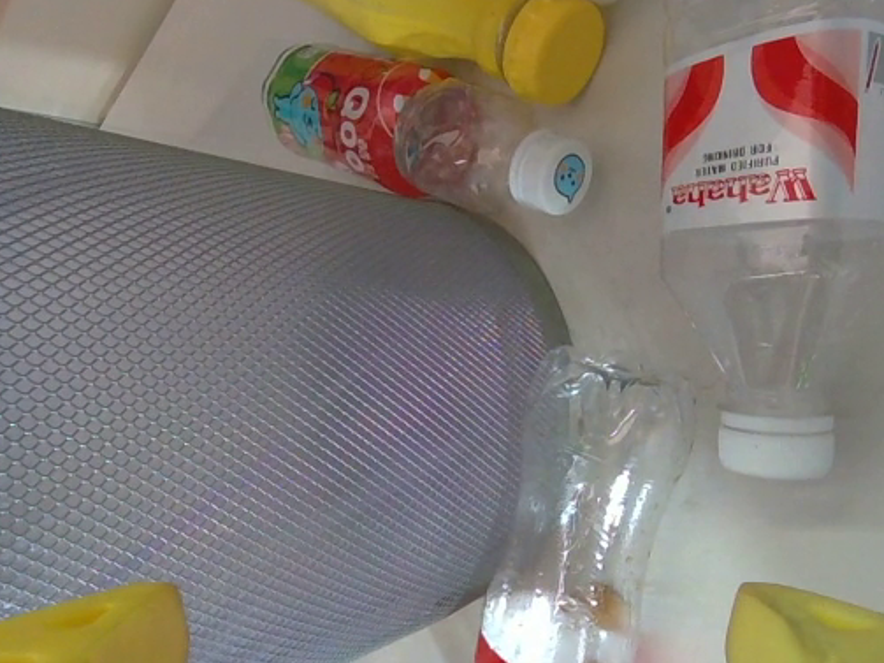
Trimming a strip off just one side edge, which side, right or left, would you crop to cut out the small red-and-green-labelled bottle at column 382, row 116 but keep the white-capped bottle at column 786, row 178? Left.
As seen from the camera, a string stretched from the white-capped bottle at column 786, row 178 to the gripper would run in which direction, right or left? Left.
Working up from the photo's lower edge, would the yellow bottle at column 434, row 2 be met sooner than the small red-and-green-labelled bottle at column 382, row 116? No.
